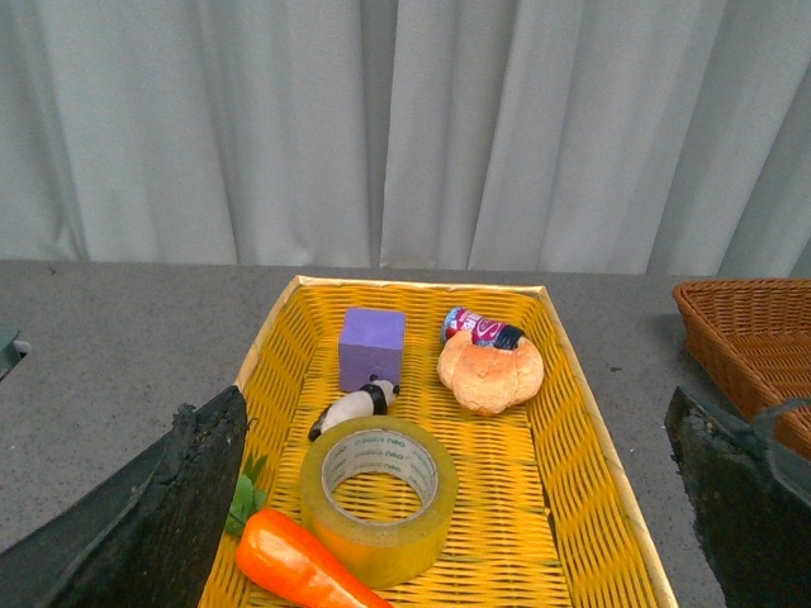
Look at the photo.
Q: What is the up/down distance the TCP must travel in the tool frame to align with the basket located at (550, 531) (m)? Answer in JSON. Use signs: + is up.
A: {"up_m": -0.267}
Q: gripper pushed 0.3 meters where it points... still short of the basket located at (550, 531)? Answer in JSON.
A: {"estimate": false}
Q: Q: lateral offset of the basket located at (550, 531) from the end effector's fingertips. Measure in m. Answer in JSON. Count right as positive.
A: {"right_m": 0.100}
